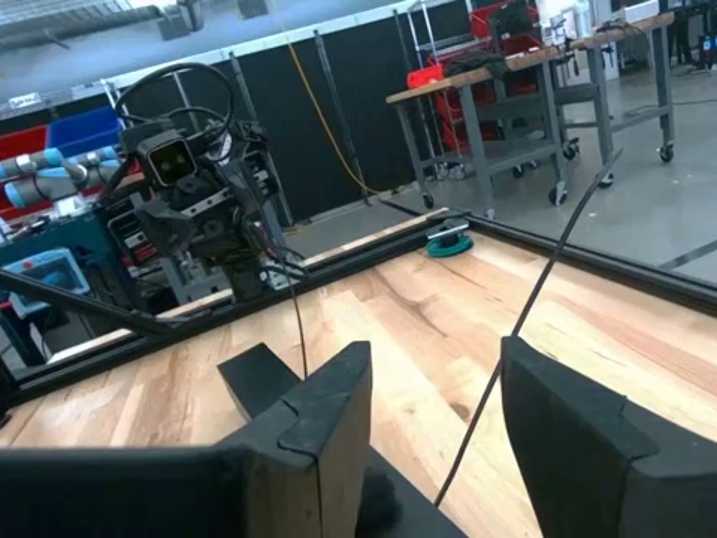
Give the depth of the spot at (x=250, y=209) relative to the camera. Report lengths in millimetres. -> 580 millimetres
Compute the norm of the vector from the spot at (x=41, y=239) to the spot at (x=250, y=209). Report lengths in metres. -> 2.345 metres
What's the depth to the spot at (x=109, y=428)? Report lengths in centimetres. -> 53.7 centimetres
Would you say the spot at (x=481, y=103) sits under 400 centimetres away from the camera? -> yep
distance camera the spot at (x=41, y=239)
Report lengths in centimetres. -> 244.8 centimetres
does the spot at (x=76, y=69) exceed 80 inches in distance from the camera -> yep
